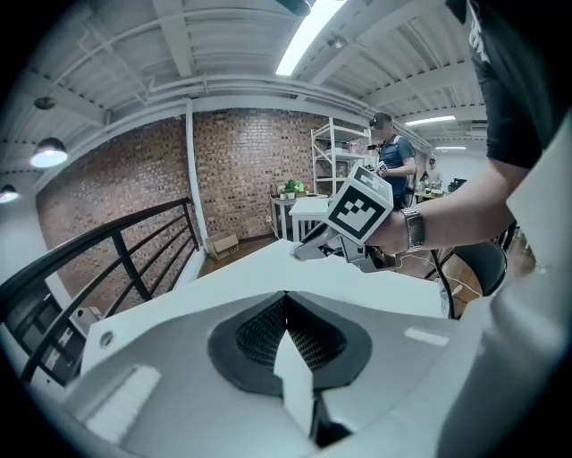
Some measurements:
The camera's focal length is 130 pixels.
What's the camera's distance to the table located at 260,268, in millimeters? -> 421
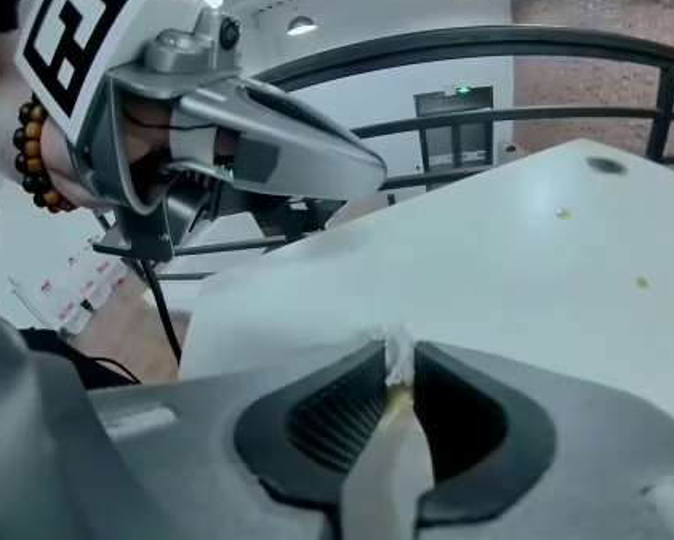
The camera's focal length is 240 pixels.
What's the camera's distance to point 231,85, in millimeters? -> 107
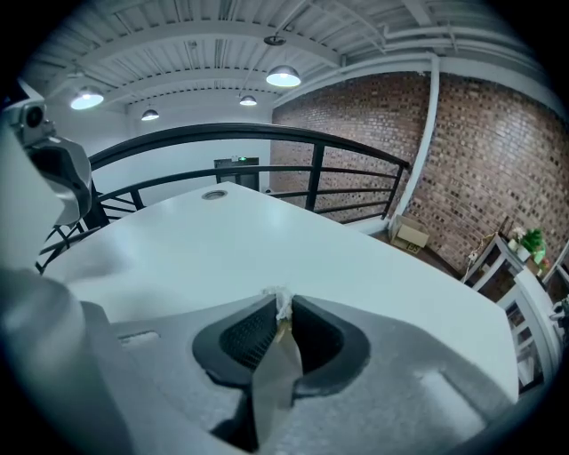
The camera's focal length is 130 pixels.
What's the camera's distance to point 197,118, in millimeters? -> 3446
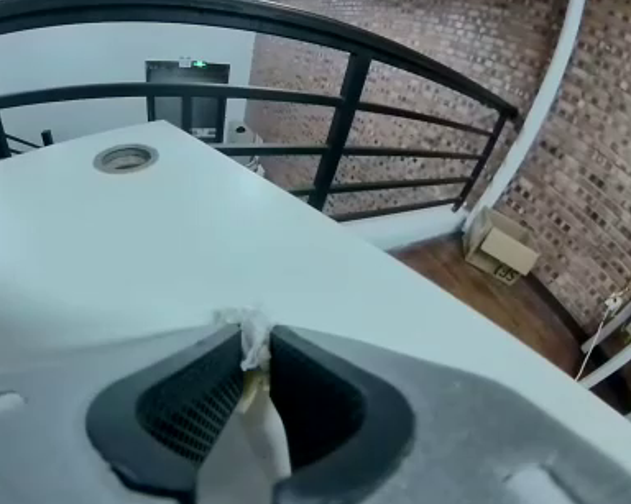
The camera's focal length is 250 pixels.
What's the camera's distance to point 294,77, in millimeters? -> 3495
